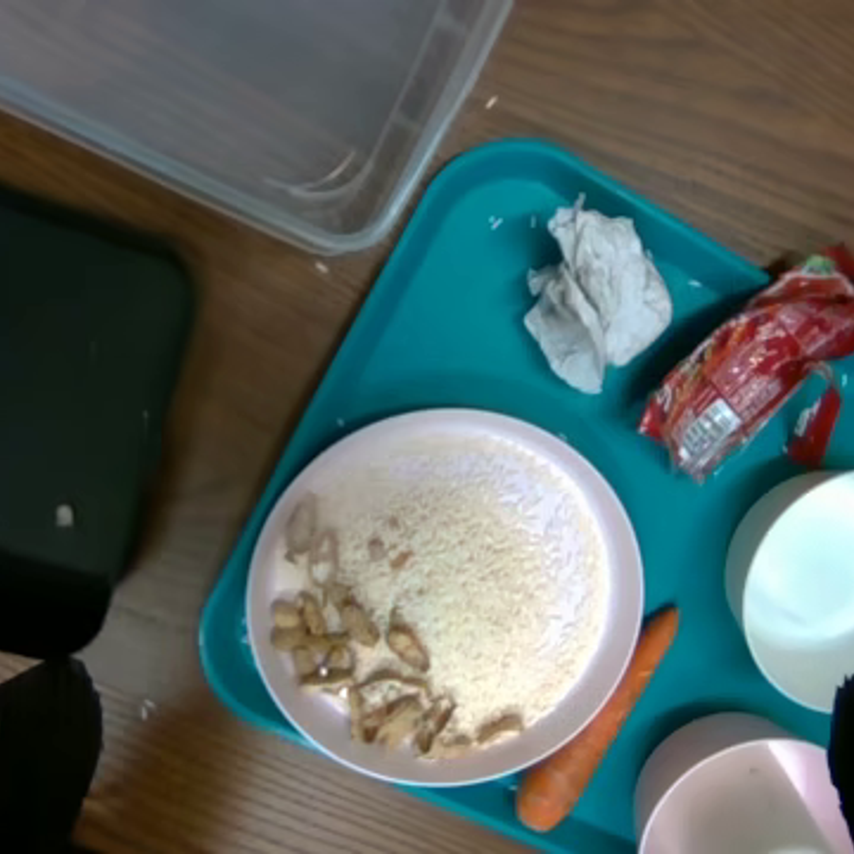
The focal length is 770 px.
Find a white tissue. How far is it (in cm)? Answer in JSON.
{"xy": [598, 316], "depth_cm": 32.9}
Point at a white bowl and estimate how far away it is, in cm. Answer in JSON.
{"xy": [309, 710], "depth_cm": 36.5}
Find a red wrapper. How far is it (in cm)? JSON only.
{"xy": [810, 319], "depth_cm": 35.3}
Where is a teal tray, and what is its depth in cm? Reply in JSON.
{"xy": [435, 352], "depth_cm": 36.0}
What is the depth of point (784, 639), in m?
0.387
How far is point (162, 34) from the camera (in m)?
0.326
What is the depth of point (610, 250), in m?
0.318
